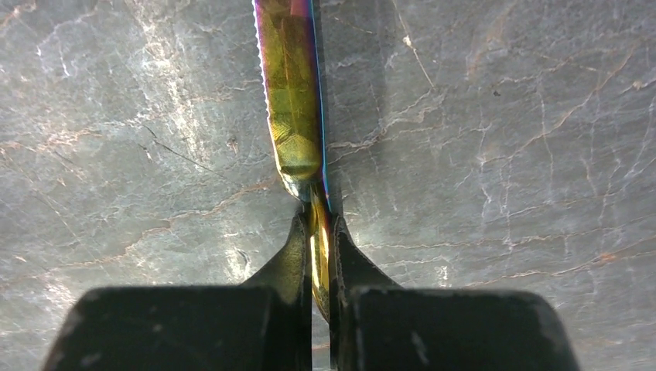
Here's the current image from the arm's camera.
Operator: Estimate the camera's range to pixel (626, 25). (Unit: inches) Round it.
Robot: 4in.
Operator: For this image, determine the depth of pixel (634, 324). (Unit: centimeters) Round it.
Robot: 22cm.
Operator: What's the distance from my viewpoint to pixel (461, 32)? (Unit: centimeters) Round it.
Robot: 11cm.
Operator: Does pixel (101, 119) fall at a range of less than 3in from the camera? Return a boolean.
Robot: False
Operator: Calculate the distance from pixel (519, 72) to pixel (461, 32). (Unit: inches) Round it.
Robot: 1in.
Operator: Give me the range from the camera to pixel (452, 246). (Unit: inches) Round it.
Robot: 7in.
